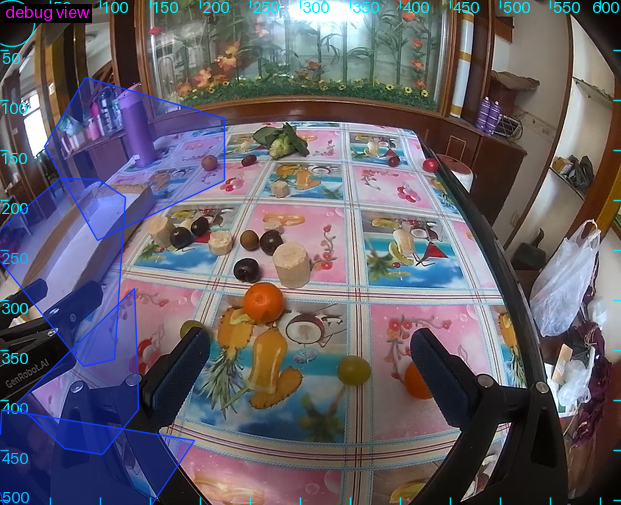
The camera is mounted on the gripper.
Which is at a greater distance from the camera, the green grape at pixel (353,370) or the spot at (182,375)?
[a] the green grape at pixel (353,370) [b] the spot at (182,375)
[a] the green grape at pixel (353,370)
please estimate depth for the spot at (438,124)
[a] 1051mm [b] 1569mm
[a] 1051mm
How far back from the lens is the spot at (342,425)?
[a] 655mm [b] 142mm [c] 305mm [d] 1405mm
[b] 142mm
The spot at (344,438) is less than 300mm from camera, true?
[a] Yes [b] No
[a] Yes
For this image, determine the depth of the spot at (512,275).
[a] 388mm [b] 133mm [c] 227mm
[c] 227mm
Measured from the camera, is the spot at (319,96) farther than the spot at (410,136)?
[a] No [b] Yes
[b] Yes
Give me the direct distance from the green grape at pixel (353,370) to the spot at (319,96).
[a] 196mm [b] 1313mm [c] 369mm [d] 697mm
[b] 1313mm
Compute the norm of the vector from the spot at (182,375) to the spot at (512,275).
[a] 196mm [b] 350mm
[b] 350mm
